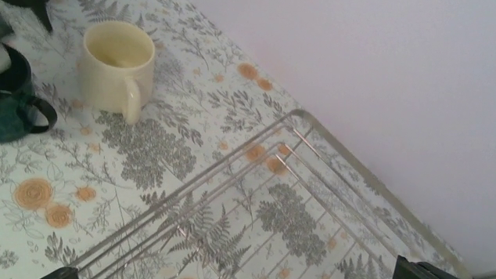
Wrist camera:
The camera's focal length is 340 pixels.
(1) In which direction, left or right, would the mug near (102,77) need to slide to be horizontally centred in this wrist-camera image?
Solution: right
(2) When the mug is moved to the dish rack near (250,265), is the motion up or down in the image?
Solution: down
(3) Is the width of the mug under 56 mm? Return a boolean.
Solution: false
